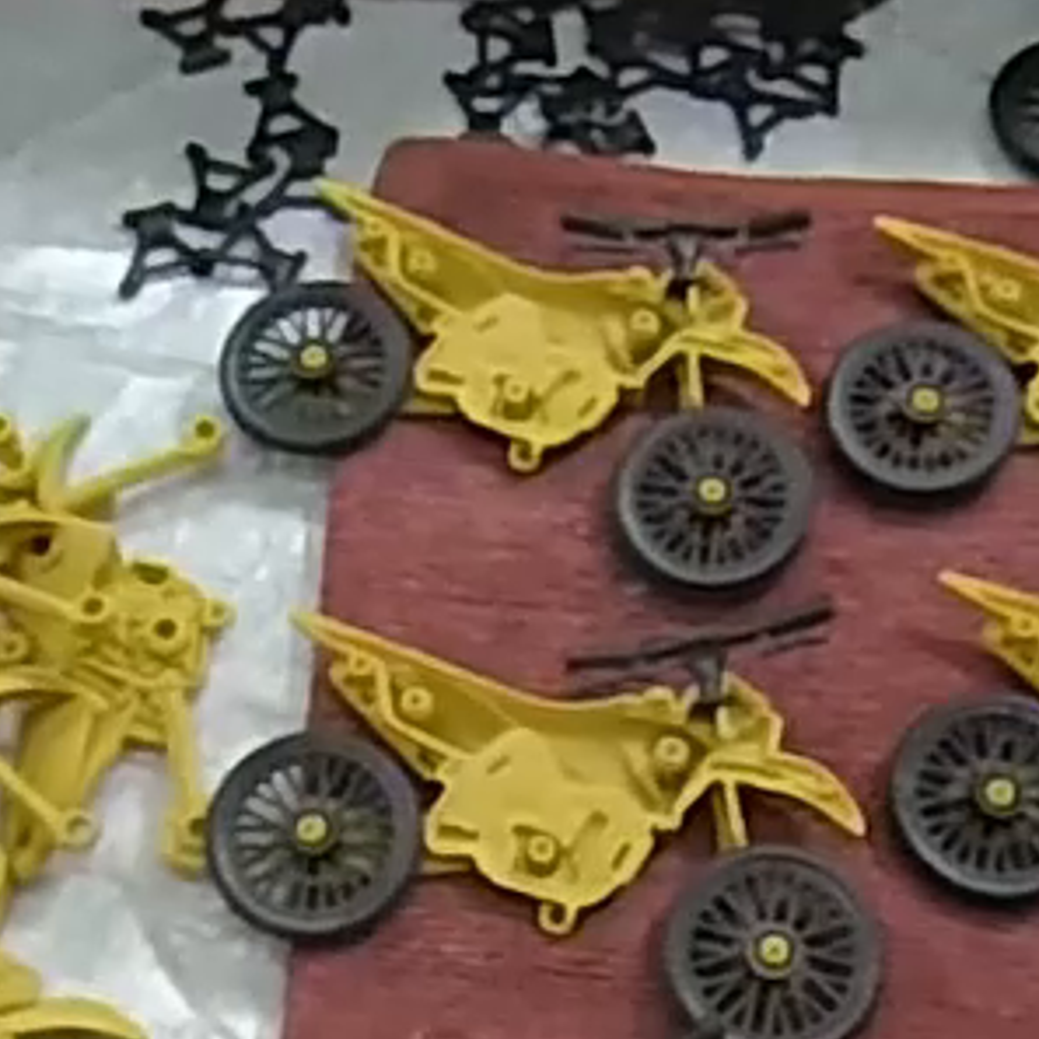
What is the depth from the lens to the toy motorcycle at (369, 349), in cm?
39.5
